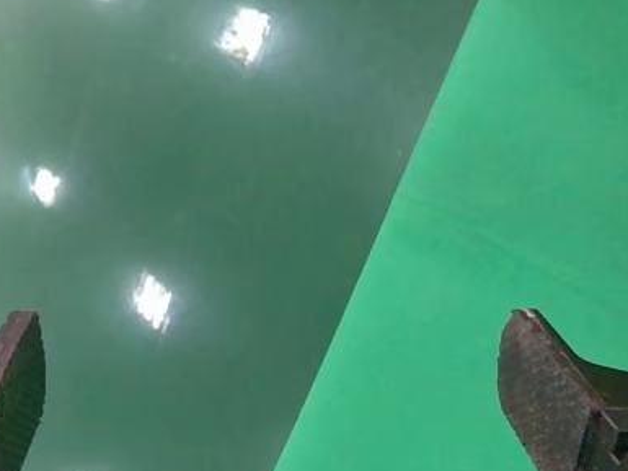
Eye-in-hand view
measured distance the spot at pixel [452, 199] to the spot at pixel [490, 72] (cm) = 6.1
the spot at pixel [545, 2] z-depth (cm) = 33.1
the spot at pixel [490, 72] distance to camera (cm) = 34.7
